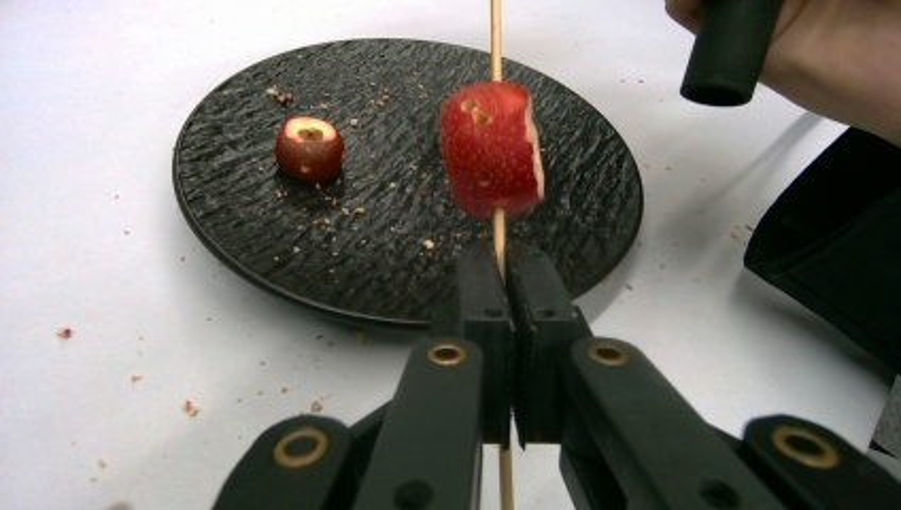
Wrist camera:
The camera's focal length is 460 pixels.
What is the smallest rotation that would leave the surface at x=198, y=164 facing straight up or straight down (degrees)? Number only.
20
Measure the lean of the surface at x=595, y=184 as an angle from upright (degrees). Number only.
73
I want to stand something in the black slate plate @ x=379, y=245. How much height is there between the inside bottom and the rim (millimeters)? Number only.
14
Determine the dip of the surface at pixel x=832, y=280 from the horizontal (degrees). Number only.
89
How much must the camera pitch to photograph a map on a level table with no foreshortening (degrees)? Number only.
42
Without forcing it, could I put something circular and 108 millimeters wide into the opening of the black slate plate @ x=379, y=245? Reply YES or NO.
YES
